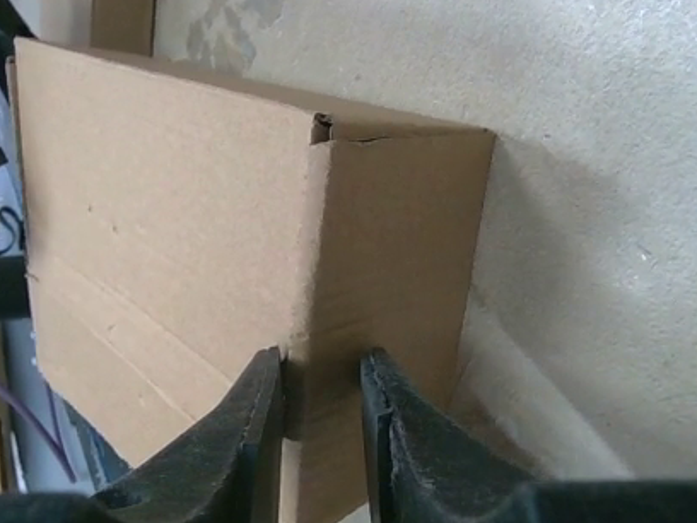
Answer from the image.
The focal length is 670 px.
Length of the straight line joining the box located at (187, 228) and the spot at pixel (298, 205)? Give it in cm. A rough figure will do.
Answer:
5 cm.
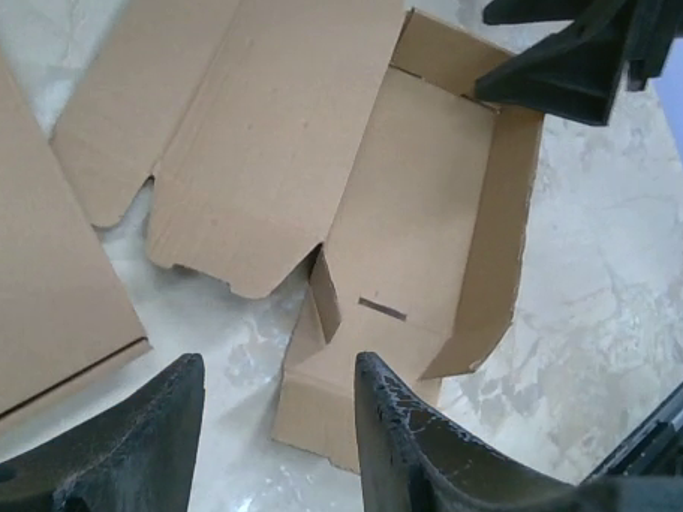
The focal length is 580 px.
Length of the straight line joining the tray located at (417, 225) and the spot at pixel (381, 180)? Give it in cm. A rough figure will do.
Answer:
4 cm.
